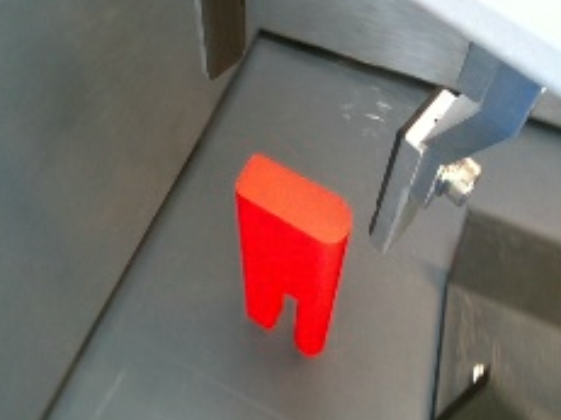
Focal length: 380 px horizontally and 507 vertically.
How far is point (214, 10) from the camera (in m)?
0.144
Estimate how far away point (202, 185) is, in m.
0.302
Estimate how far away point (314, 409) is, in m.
0.226
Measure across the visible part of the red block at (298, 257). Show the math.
Actual size ≈ 5.2 cm
Edges: (242, 245), (342, 268)
Size in the image = sqrt((342 - 242)^2 + (268 - 245)^2) = 103 px
